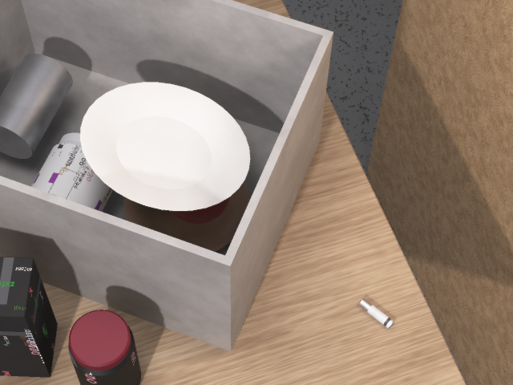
nearer item, the jar near (103,350) vs the mug near (31,103): The jar
depth at the battery near (376,313): 1.22 m
d(the jar near (103,350), the spot at pixel (480,323)): 0.92 m
the spot at pixel (123,115) vs the spot at pixel (456,216) farther: The spot at pixel (456,216)
